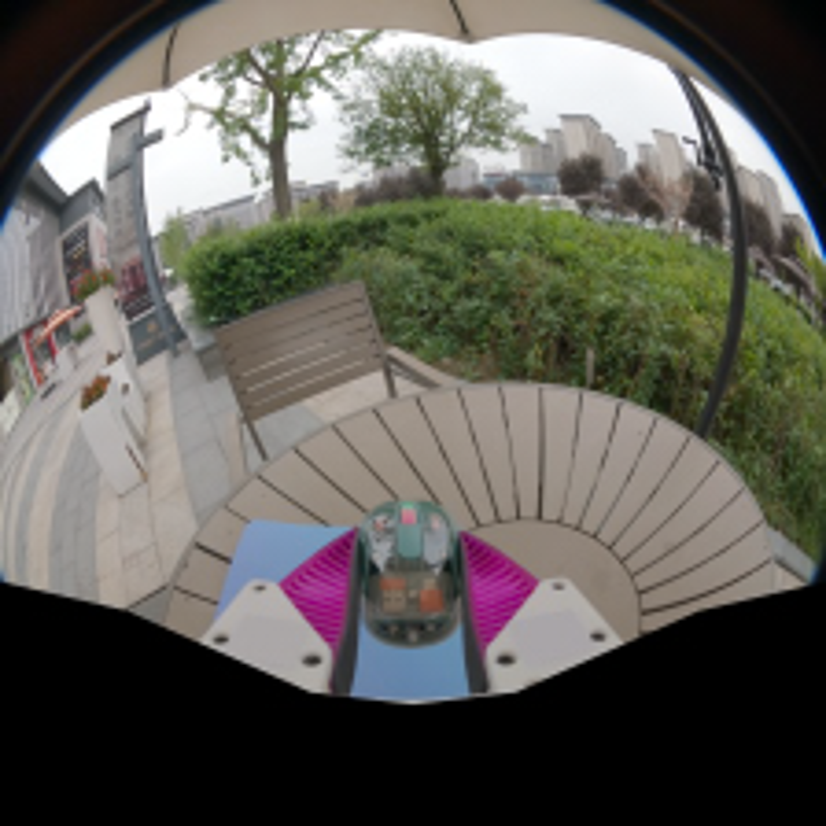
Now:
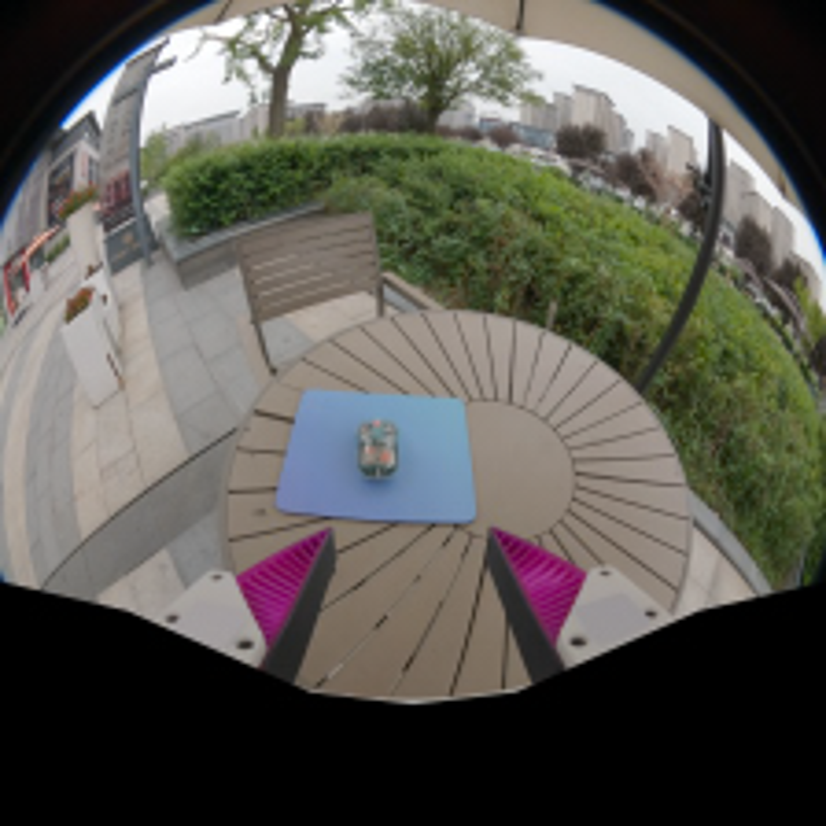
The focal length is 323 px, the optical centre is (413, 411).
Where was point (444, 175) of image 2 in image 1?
[454, 234]
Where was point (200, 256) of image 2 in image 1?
[220, 346]
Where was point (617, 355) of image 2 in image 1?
[666, 393]
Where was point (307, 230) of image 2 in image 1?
[293, 311]
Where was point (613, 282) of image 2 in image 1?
[648, 309]
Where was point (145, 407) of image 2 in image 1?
[167, 502]
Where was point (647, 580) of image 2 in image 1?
out of view
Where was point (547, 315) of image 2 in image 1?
[586, 366]
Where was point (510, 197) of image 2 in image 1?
[524, 244]
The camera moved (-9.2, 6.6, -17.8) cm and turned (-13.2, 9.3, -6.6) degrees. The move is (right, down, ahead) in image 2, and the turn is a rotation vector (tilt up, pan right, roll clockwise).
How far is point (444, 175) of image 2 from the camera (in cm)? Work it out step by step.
Same point in image 1: (454, 234)
Lens distortion: too large to triangulate
Depth ≈ 242.4 cm
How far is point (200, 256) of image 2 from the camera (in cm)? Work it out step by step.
Same point in image 1: (220, 346)
Lens distortion: too large to triangulate
Depth ≈ 212.3 cm
